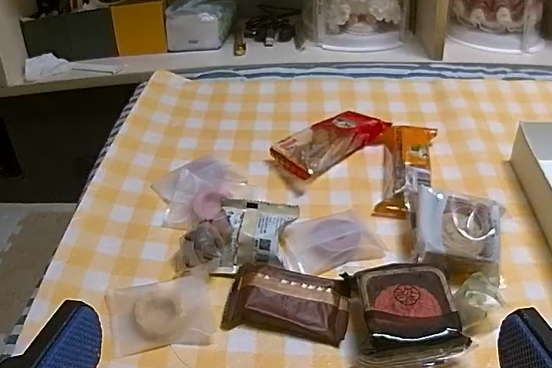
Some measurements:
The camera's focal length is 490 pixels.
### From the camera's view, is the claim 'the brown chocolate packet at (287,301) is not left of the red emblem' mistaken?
yes

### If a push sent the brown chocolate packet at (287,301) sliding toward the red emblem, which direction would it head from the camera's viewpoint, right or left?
right

